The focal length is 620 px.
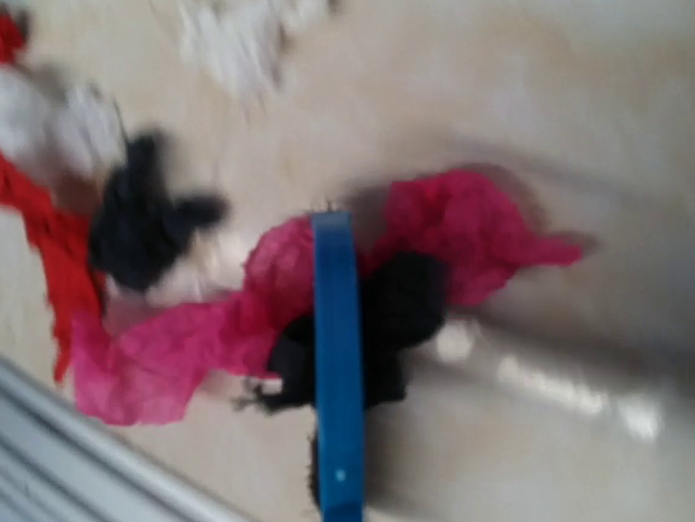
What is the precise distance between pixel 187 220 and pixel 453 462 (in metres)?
0.111

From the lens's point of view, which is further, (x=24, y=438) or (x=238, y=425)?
(x=24, y=438)

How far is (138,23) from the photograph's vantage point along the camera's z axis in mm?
197

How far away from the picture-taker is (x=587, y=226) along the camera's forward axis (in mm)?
151

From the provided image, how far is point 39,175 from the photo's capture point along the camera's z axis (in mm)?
205

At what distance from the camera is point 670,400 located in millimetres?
148

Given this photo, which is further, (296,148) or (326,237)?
(296,148)

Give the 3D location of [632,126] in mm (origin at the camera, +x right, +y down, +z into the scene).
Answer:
(70, -33, 142)

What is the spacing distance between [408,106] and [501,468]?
0.347 feet

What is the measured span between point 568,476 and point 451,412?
0.038m

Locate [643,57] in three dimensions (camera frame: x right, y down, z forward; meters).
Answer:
(0.073, -0.049, 0.138)

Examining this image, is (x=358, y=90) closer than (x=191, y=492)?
Yes

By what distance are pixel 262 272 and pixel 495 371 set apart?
73mm

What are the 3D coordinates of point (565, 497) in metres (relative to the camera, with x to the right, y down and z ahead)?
(0.062, 0.067, 0.164)

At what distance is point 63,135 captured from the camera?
0.711ft

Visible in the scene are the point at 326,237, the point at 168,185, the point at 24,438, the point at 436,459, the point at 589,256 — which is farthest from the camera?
the point at 24,438

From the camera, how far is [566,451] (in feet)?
0.531

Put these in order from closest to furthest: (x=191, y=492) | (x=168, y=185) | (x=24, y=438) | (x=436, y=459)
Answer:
(x=436, y=459) → (x=168, y=185) → (x=191, y=492) → (x=24, y=438)

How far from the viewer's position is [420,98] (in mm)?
163

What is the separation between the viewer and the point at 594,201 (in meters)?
0.149

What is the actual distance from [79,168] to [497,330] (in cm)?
16.0

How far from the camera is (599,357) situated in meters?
0.155
